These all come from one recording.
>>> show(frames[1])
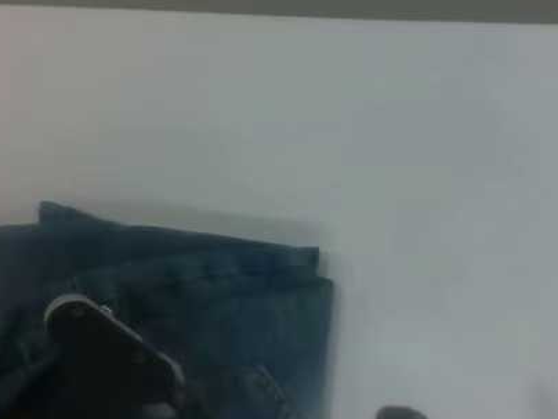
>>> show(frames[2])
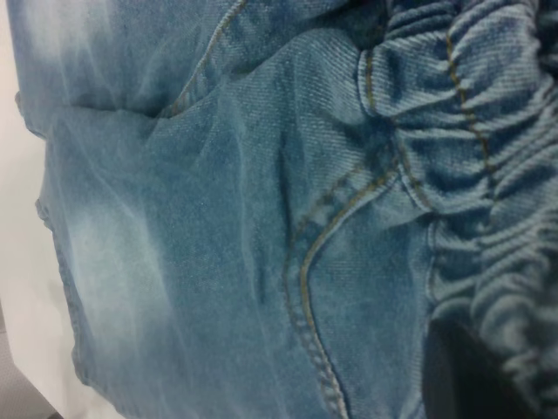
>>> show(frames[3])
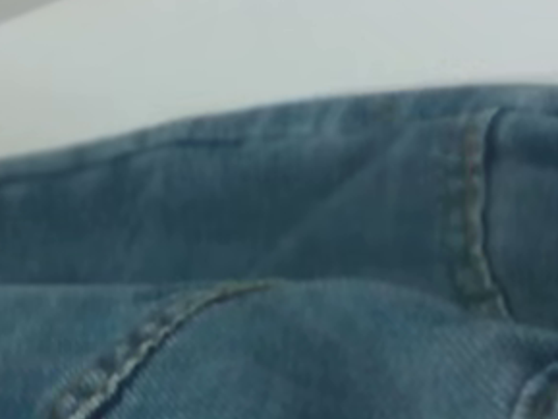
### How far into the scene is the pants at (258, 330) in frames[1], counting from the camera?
Looking through the camera, the pants at (258, 330) in frames[1] is about 52.3 cm away.

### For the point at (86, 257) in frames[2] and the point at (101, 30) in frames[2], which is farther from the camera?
In terms of distance to the camera, between the point at (86, 257) in frames[2] and the point at (101, 30) in frames[2] the larger belongs to the point at (86, 257) in frames[2].

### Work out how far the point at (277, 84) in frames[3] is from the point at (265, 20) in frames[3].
The direct distance between the point at (277, 84) in frames[3] and the point at (265, 20) in frames[3] works out to 2.5 cm.

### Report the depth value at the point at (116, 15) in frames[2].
In camera coordinates, the point at (116, 15) in frames[2] has a depth of 29.6 cm.

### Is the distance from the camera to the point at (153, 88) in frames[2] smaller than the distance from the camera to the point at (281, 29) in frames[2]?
nope

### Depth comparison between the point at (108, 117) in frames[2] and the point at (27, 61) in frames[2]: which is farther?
Seen from the camera, of the point at (108, 117) in frames[2] and the point at (27, 61) in frames[2] the further one is the point at (27, 61) in frames[2].

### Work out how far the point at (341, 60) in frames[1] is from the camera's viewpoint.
From where the picture was taken, the point at (341, 60) in frames[1] is about 59.3 cm away.

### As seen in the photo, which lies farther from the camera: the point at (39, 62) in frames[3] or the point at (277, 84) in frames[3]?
Comparing the point at (39, 62) in frames[3] with the point at (277, 84) in frames[3], the object at greater depth is the point at (39, 62) in frames[3].

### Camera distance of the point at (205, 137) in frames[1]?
The point at (205, 137) in frames[1] sits 60.0 cm from the camera.

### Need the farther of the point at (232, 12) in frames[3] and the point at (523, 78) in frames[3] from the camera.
Between the point at (232, 12) in frames[3] and the point at (523, 78) in frames[3], the object deeper in the scene is the point at (232, 12) in frames[3].

